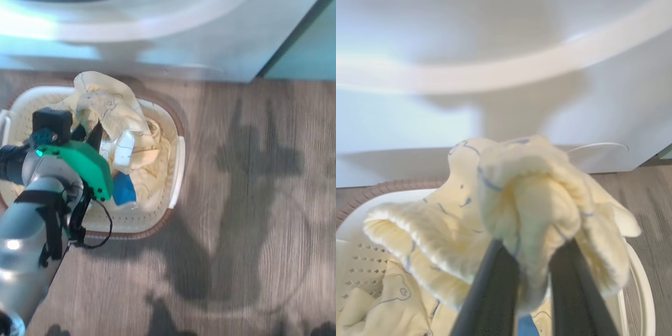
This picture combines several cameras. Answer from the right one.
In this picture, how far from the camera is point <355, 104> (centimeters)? About 19.0cm.
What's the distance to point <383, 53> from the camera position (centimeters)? Close to 16.2cm.
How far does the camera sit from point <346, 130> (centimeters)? I'd say 22.3cm.
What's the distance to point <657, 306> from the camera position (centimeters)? 32.4cm, roughly.
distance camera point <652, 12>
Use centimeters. 12.5cm or so.
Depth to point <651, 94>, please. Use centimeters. It's roughly 18.5cm from the lens.
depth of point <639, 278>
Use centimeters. Depth: 18.8cm.
